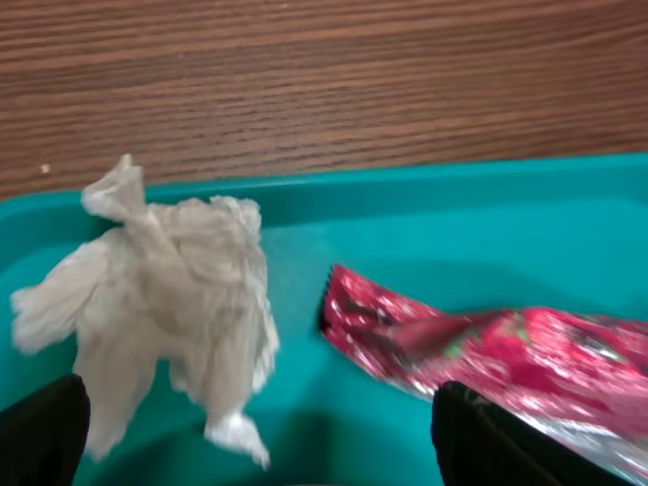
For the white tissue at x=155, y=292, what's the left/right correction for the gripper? Left 3 centimetres.
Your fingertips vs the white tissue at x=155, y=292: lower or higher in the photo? Lower.
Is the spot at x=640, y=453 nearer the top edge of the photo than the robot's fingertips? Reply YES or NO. NO.
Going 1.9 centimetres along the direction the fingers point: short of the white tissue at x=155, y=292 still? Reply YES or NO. YES.
